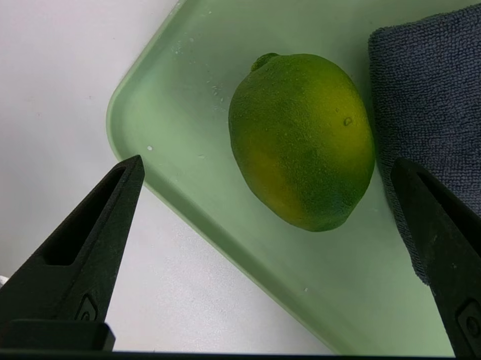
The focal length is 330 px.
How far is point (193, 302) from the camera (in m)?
0.227
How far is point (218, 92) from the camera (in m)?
0.188
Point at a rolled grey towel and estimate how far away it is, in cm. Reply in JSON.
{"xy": [461, 120], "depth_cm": 13.3}
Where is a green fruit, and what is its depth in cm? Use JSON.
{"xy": [300, 140], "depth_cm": 12.5}
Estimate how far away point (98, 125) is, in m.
0.206
